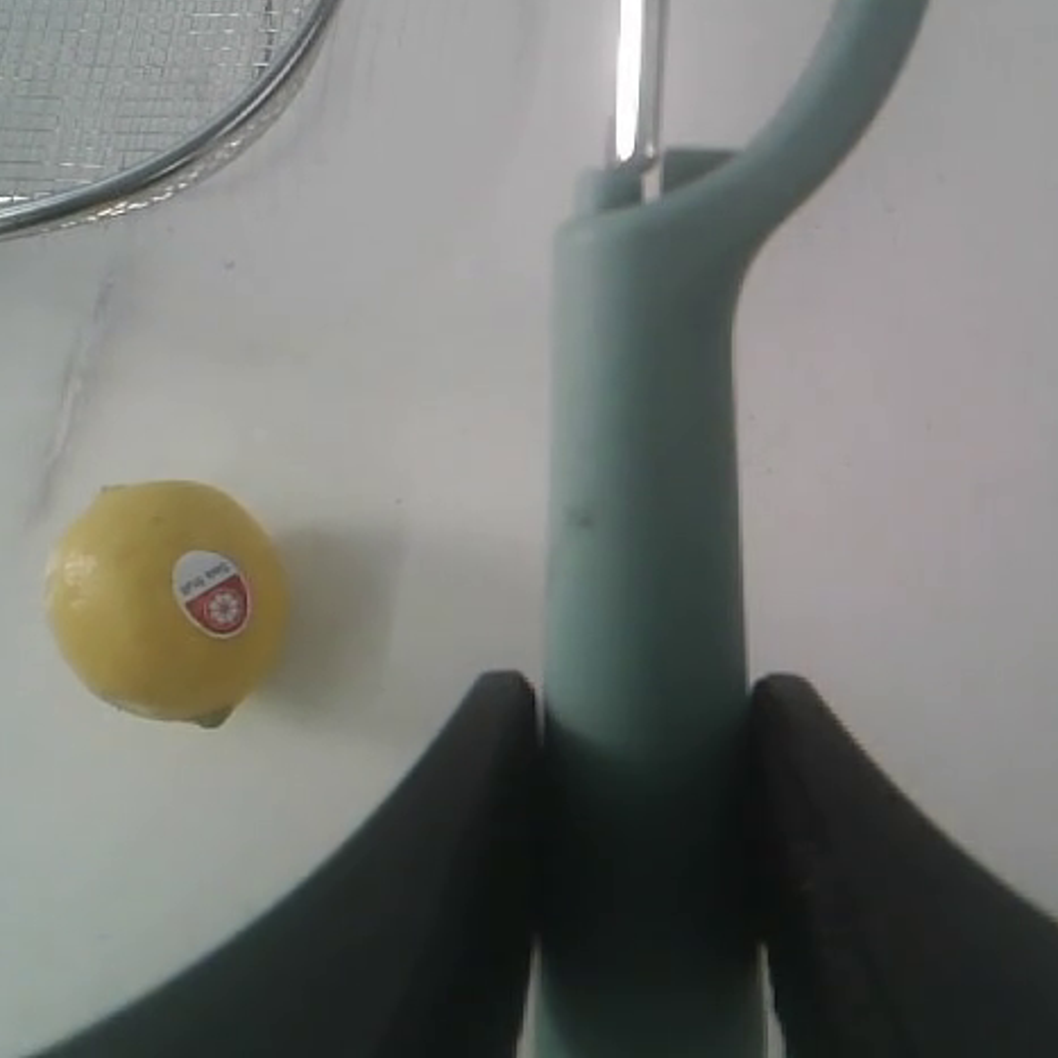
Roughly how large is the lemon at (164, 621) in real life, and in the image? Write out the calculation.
Physical span ≈ 6.1 cm
Opposite edges: (151, 716), (184, 481)
Span in pixels = √((184 − 151)² + (716 − 481)²) = 237 px
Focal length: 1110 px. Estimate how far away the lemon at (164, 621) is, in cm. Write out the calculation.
Distance from the camera = focal length × physical span / span in pixels = 1110 × 6.1 / 237 = 28.6 cm
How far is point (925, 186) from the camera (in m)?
0.350
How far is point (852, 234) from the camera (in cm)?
34.8
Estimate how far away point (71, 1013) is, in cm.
30.4
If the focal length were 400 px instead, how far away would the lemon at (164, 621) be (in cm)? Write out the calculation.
Distance from the camera = focal length × physical span / span in pixels = 400 × 6.1 / 237 = 10.3 cm
